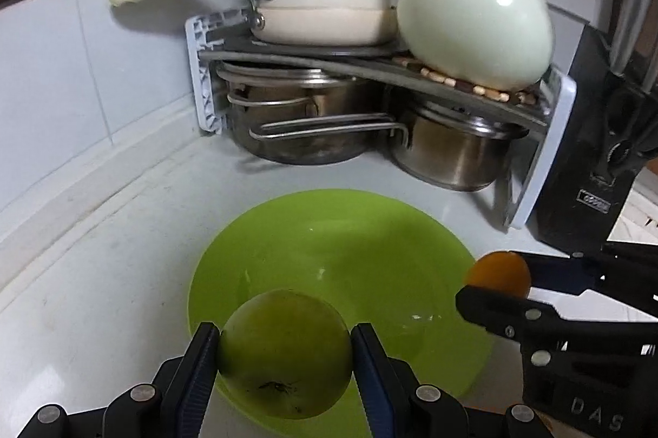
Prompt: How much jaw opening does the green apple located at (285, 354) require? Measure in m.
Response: 0.043 meters

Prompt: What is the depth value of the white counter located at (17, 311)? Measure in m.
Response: 0.232 meters

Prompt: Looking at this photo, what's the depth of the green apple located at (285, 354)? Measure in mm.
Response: 95 millimeters

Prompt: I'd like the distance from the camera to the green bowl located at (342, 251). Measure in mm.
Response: 271 millimeters

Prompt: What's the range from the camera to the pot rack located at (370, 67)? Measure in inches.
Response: 10.2 inches

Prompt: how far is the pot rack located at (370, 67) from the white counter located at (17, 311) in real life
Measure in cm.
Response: 39.3 centimeters

